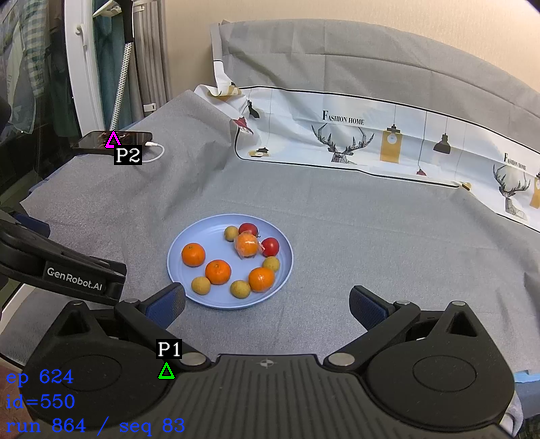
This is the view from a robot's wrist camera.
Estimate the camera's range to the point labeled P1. Roughly 5.0 cm.
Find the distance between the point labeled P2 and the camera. Roughly 39.6 cm.
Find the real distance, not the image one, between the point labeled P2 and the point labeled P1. Roughly 48.2 cm.
